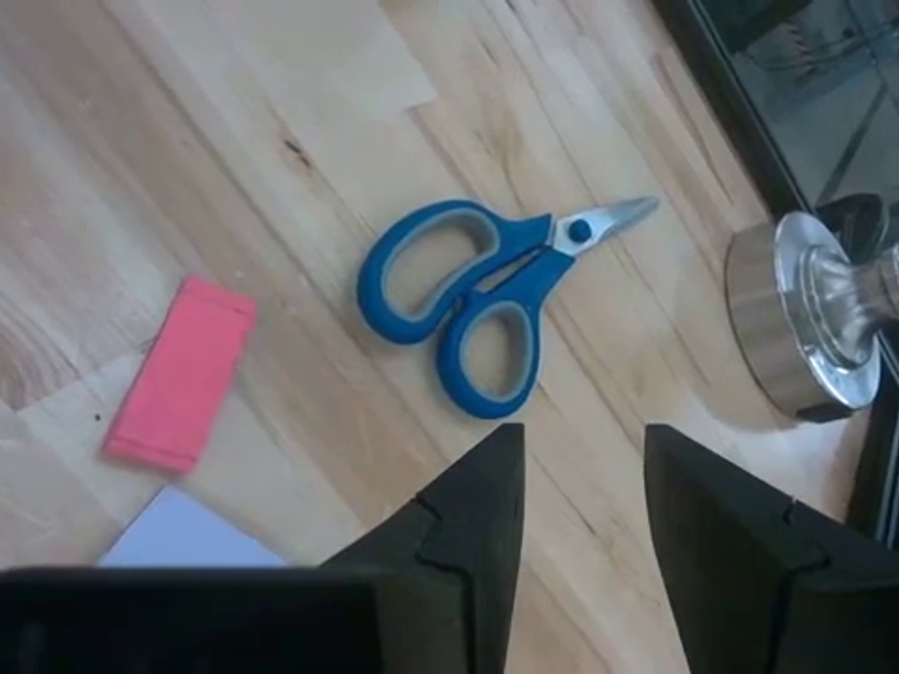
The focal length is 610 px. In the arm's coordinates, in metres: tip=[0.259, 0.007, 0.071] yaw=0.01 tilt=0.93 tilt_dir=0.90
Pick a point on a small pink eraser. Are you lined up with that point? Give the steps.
Small pink eraser: pixel (162, 424)
Where the gripper would land if lowered vertically: (356, 478)
Error right in the image ~ -0.053 m
Error up in the image ~ 0.010 m
Image right, in the arm's axes = (cos(yaw), sin(yaw)) = (cos(0.01), sin(0.01)) = (1.000, 0.010)
Image up, in the arm's axes = (-sin(yaw), cos(yaw)) = (-0.010, 1.000)
Move = error right * image right + error up * image up = -0.053 * (1.000, 0.010) + 0.010 * (-0.010, 1.000) = (-0.053, 0.009) m
Goal = tip + move = (0.259, 0.007) + (-0.053, 0.009) = (0.206, 0.016) m
Length of the move = sqrt((-0.053)**2 + 0.009**2) = 0.054 m
Lined up (within 0.02 m)? 0.054 >= 0.02, so no
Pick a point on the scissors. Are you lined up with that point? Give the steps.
Scissors: pixel (545, 240)
Where the gripper would land if lowered vertically: (356, 478)
Error right in the image ~ 0.072 m
Error up in the image ~ 0.100 m
Image right, in the arm's axes = (cos(yaw), sin(yaw)) = (cos(0.01), sin(0.01)) = (1.000, 0.010)
Image up, in the arm's axes = (-sin(yaw), cos(yaw)) = (-0.010, 1.000)
Move = error right * image right + error up * image up = 0.072 * (1.000, 0.010) + 0.100 * (-0.010, 1.000) = (0.071, 0.101) m
Goal = tip + move = (0.259, 0.007) + (0.071, 0.101) = (0.330, 0.108) m
Length of the move = sqrt(0.071**2 + 0.101**2) = 0.123 m
Lined up (within 0.02 m)? 0.123 >= 0.02, so no
